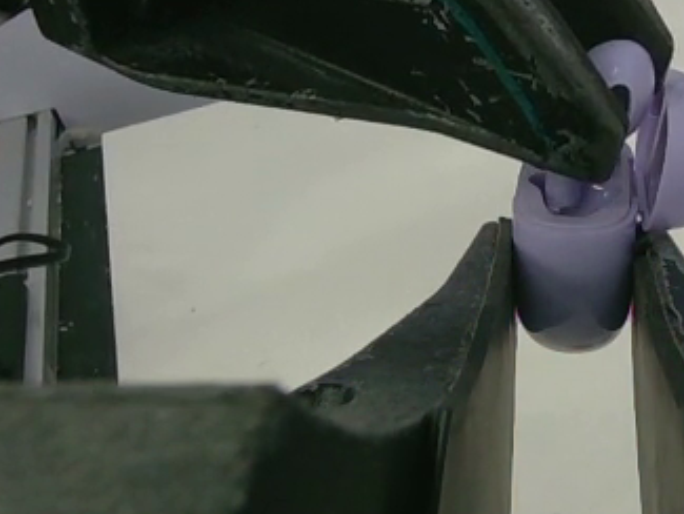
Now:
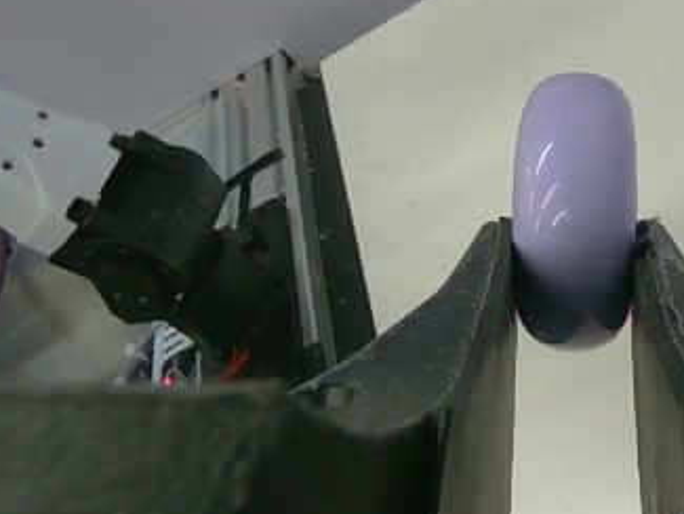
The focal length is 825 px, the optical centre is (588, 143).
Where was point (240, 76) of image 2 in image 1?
out of view
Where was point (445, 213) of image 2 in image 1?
[230, 326]
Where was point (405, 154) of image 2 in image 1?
[191, 253]
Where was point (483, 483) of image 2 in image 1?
on the gripper
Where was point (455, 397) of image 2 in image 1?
on the gripper
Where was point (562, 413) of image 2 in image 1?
out of view
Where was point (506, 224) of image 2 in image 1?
on the gripper
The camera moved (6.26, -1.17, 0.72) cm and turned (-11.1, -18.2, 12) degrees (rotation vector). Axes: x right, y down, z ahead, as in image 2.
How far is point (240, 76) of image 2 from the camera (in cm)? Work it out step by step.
Same point in image 1: out of view, so can't triangulate
Estimated depth ≈ 77.6 cm
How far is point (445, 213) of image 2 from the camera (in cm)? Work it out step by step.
Same point in image 1: (230, 326)
Lens distortion: small
Corrected for the turn = (230, 326) rotated by (11.1, 18.2, -12) degrees = (541, 193)
Disparity in x = 541 − 445 = 96 px
Pixels from centre = 541 − 588 = -47 px
Depth = (focal length × move right − pixels from centre × move ahead) / disparity = (825 × 6.26 − (-47) × 0.72) / 96 = (5164.5 − (-33.84)) / 96 = 5198.34 / 96 = 54.1 cm
